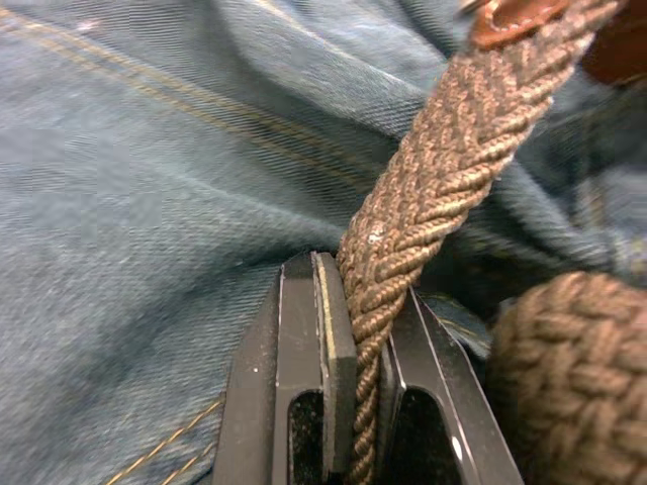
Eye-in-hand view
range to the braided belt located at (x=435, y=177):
6.4 centimetres.
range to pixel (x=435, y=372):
6.0 centimetres.
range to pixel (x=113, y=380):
7.8 centimetres.
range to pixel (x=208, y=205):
9.3 centimetres.
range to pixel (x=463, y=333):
8.3 centimetres.
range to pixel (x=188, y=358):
8.2 centimetres.
